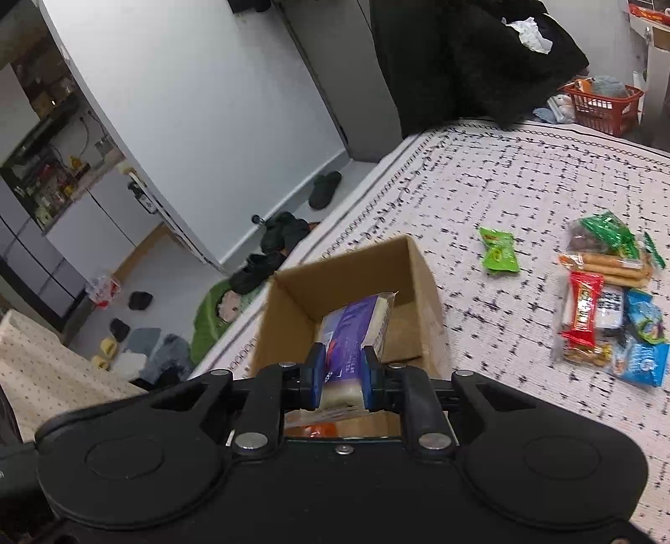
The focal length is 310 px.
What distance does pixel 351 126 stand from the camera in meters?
1.443

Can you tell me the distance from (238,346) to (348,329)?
30.3 centimetres

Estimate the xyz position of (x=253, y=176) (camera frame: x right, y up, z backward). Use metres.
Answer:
(-0.400, 0.439, -1.294)

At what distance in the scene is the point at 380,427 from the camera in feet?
0.824

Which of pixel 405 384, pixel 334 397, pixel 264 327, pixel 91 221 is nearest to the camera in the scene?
pixel 405 384

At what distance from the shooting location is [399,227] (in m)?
0.424

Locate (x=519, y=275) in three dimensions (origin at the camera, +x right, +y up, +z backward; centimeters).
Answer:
(18.7, 0.1, -29.5)

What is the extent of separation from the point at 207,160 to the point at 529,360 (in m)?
1.268

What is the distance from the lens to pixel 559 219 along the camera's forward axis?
30.8cm

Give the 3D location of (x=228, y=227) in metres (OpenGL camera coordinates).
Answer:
(-0.504, 0.215, -1.290)

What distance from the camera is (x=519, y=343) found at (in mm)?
251

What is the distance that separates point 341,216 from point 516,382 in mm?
352

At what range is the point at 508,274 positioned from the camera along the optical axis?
0.993ft

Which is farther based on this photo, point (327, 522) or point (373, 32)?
point (373, 32)

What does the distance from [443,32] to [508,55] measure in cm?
14.5

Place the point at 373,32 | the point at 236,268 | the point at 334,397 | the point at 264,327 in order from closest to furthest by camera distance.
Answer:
the point at 334,397 → the point at 264,327 → the point at 373,32 → the point at 236,268

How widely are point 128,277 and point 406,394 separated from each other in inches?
95.37

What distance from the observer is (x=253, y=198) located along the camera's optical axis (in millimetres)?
1328

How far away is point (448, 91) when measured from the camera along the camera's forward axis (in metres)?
0.464

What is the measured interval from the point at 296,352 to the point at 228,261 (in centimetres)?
111.2

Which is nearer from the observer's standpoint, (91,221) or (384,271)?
(384,271)

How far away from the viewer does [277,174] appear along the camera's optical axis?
4.501ft
